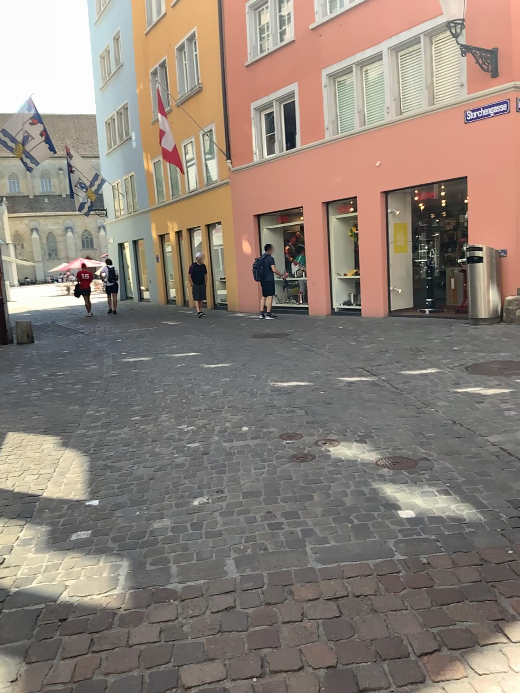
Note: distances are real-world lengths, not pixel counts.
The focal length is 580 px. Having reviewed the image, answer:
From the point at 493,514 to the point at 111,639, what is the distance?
186 cm

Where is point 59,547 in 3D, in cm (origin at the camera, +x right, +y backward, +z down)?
(-98, -283, 99)

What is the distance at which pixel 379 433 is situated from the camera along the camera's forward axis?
4.17m

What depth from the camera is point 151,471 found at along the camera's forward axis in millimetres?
3742

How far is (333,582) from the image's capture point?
231 cm

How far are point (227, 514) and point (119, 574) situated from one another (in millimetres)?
663

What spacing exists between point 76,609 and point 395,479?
6.04 ft

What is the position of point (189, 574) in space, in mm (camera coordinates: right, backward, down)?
(-302, -2443, 969)

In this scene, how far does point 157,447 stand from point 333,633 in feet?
8.24

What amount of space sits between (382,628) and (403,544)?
63 cm

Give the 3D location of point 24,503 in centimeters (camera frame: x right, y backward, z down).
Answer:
(-140, -341, 94)

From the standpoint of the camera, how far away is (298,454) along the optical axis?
3.86 metres

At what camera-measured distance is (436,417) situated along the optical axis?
14.8 feet

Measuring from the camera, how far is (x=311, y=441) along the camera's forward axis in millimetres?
4117

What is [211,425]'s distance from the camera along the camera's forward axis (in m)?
4.76

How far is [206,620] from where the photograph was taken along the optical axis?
212 cm

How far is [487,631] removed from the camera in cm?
195
